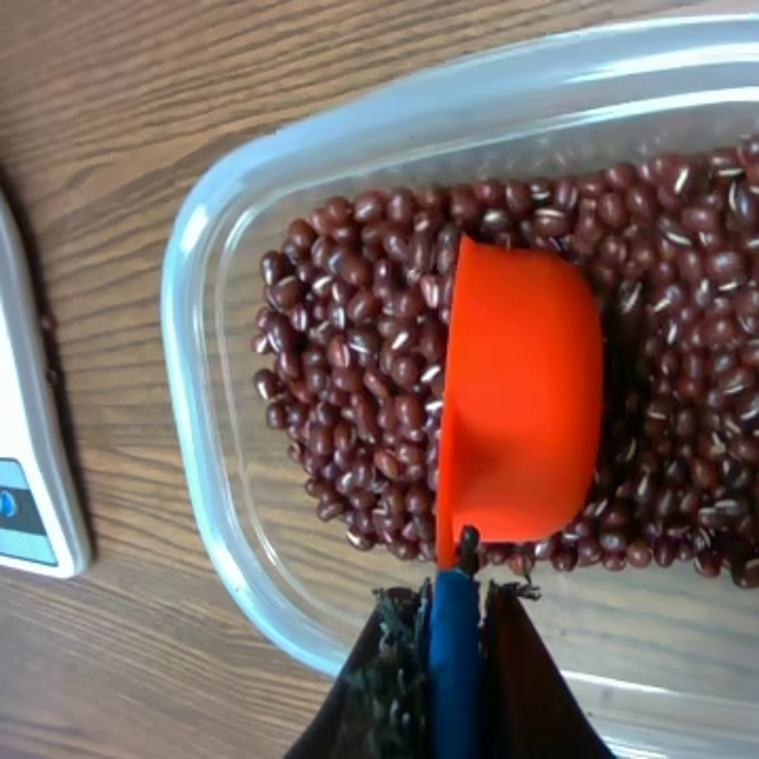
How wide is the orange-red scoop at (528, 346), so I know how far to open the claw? 1.1 inches
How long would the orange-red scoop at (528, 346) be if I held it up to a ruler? 2.1 inches
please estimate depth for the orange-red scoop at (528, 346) 4.8 inches
